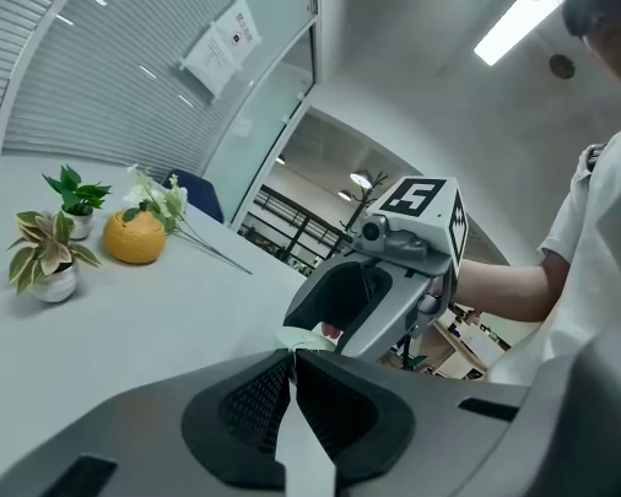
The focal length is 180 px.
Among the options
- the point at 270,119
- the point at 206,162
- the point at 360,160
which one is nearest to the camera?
the point at 206,162

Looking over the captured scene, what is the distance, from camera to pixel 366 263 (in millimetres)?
182

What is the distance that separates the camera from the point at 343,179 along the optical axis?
113.34 inches

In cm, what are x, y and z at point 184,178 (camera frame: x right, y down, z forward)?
(-63.6, -37.1, 80.0)

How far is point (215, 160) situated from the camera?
112.0cm

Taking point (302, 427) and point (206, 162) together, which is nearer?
point (302, 427)

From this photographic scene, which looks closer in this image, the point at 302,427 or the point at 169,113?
the point at 302,427

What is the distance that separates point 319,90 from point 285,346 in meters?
2.748

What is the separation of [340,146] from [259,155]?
1498 millimetres

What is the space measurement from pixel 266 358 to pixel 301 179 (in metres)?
3.209

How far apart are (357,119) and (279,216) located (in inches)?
62.61

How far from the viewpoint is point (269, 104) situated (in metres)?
1.437

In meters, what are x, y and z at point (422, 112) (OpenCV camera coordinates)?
(1.462, -1.740, 1.931)

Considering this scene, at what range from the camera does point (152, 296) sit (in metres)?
0.191

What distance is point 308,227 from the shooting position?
2.457 m

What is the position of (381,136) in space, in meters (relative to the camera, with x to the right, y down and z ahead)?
(0.857, -1.330, 2.003)

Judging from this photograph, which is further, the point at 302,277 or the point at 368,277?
the point at 302,277

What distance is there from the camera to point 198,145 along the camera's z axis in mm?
913

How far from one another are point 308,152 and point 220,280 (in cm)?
299.3

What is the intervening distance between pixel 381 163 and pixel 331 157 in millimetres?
769

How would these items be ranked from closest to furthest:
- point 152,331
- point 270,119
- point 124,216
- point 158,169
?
point 152,331
point 124,216
point 158,169
point 270,119

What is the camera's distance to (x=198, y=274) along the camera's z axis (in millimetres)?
297

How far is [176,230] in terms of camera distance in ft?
1.224
